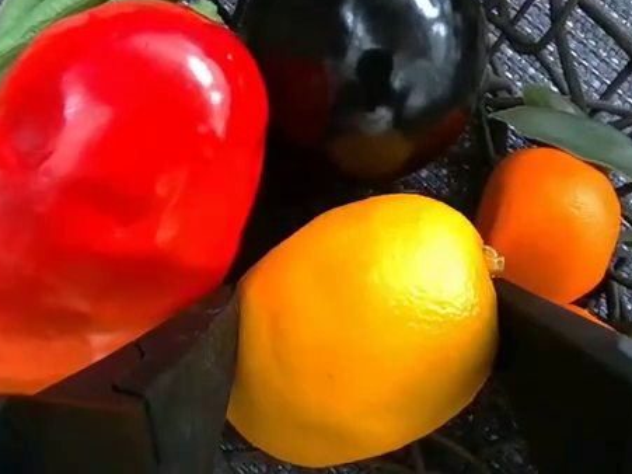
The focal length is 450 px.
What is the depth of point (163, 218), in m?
0.085
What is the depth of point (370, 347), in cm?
8.4
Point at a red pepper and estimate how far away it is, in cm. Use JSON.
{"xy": [91, 180], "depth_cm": 8.0}
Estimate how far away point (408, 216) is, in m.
0.093
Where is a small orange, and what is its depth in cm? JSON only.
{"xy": [552, 222], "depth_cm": 10.7}
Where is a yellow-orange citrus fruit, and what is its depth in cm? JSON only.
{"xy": [363, 319], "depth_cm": 8.5}
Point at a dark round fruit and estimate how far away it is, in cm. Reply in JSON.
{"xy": [363, 61], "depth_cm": 9.3}
